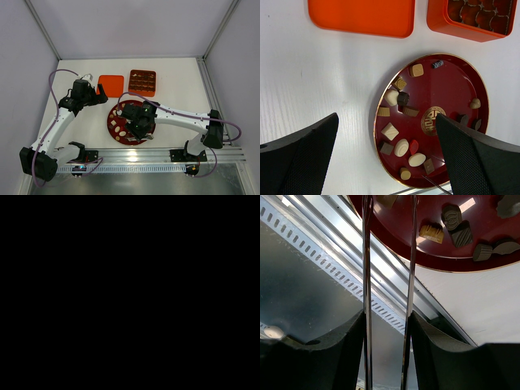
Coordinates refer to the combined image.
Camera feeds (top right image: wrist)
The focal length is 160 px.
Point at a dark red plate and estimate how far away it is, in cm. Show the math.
Location: (442, 89)
Edge pixels: (387, 172), (470, 64)
Size in the image = √((470 - 387)² + (172 - 64)²) = 136 px
True size ≈ 29.2 cm
Depth = focal length · true size / size in the image = 160 · 29.2 / 136 = 34.4 cm
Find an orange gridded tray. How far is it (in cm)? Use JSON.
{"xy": [471, 30], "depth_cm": 31.4}
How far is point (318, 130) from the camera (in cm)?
10.7
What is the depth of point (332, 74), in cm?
27.8
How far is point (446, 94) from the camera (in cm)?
37.1
